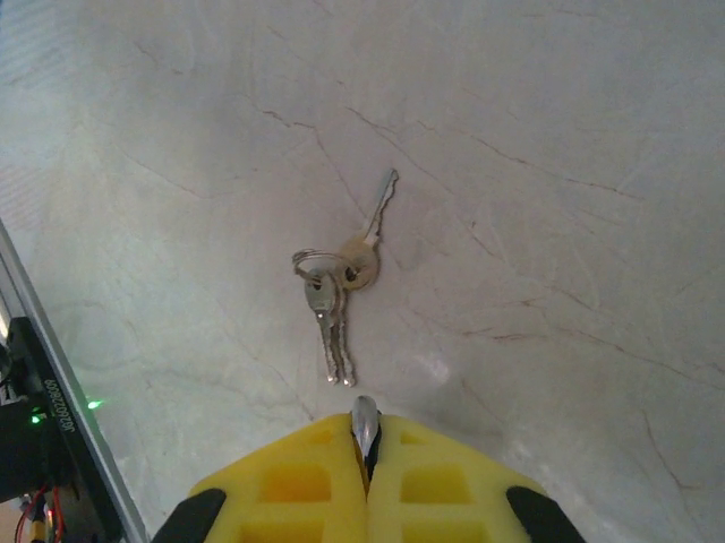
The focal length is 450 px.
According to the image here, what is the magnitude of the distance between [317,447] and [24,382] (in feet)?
1.193

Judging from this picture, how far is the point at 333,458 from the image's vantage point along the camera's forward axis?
0.072m

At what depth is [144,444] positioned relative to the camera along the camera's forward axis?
24.0 centimetres

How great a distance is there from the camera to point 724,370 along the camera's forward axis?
89mm

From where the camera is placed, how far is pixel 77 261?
0.284 m

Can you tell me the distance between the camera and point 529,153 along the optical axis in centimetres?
11.0

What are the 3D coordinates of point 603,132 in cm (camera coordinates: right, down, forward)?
(5.6, -3.2, 10.0)

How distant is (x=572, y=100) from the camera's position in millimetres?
104

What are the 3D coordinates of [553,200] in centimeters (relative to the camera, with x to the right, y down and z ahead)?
(4.8, -1.8, 10.7)

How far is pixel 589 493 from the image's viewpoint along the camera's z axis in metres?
0.105

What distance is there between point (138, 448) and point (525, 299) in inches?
9.01

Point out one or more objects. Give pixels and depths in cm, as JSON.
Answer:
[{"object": "keys", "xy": [344, 277], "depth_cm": 14.6}]

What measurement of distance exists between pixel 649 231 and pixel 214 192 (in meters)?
0.159

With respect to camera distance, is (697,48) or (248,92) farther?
(248,92)

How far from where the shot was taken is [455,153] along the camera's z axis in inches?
4.81

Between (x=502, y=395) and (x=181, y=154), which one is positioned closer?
(x=502, y=395)

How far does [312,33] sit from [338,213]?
64mm

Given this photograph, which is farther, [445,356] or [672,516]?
[445,356]
